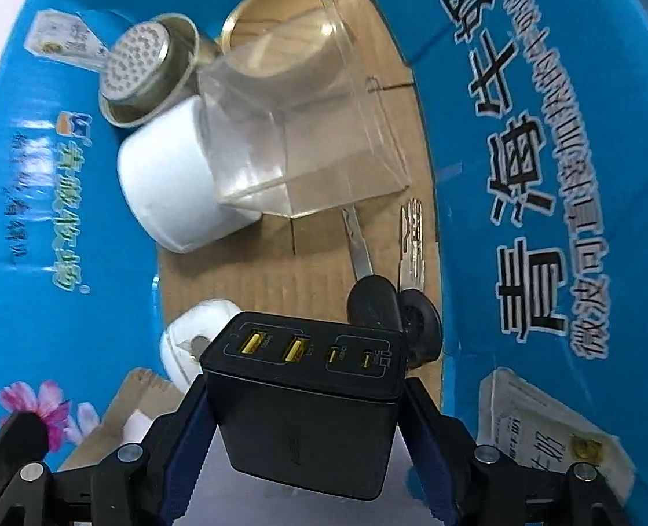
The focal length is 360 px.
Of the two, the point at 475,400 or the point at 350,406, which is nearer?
the point at 350,406

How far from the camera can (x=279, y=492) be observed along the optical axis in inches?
5.42

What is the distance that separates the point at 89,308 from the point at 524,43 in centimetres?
22.5

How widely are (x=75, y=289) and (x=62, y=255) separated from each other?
2.0 cm

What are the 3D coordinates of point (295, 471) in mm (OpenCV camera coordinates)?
(-9, 71, 106)

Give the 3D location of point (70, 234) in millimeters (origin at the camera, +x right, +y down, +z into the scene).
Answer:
(-136, -18, 156)

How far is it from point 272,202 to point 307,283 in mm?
51

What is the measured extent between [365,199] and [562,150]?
99mm

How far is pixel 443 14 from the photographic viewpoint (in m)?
0.12

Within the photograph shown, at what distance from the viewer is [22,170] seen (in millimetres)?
133

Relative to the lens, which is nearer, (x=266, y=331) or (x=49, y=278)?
(x=266, y=331)

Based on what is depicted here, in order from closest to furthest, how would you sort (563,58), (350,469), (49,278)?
1. (563,58)
2. (350,469)
3. (49,278)

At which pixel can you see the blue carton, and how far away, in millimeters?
(571, 176), 79 millimeters

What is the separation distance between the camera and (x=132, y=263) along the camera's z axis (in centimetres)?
18.6

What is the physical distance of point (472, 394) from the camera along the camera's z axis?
0.440 feet

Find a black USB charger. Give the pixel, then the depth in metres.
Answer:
(307,407), 0.093 metres

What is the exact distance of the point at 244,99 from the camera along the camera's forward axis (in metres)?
0.12

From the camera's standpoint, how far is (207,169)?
129mm

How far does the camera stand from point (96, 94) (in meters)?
0.17
